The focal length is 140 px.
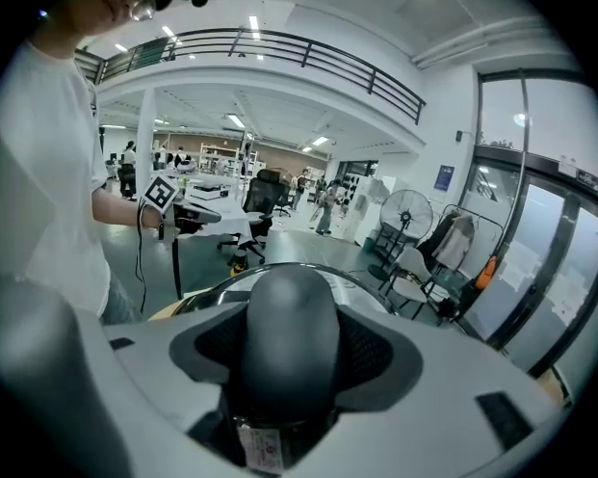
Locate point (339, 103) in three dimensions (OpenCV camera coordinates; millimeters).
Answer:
(671, -2174, 1774)

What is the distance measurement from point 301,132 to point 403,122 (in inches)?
130.22

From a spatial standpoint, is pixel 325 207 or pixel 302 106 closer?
pixel 302 106

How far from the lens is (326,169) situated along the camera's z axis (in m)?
5.784

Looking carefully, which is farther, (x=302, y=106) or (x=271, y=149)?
(x=271, y=149)

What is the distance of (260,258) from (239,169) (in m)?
1.509

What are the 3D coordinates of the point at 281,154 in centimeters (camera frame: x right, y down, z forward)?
(-69.1, -341.3, 533.9)

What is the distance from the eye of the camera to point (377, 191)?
3070 millimetres

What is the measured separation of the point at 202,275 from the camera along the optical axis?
4.484 ft

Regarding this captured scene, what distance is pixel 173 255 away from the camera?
0.886 metres

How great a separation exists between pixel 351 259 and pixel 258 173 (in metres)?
2.093

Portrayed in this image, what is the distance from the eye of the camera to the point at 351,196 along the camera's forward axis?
5496 millimetres

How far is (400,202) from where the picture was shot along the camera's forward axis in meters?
2.000

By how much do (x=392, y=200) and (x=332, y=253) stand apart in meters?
1.330

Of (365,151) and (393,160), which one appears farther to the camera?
(365,151)

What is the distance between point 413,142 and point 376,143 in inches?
59.25

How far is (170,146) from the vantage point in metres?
4.208

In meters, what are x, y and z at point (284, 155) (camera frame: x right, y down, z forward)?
(-0.575, -3.382, 5.371)

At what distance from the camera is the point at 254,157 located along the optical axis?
17.220 feet

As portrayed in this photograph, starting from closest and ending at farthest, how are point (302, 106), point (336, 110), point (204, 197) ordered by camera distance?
point (204, 197), point (336, 110), point (302, 106)

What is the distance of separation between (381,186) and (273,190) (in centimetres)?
261.5

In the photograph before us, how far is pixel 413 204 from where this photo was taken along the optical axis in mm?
1872

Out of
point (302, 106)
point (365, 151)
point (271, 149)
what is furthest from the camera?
point (271, 149)
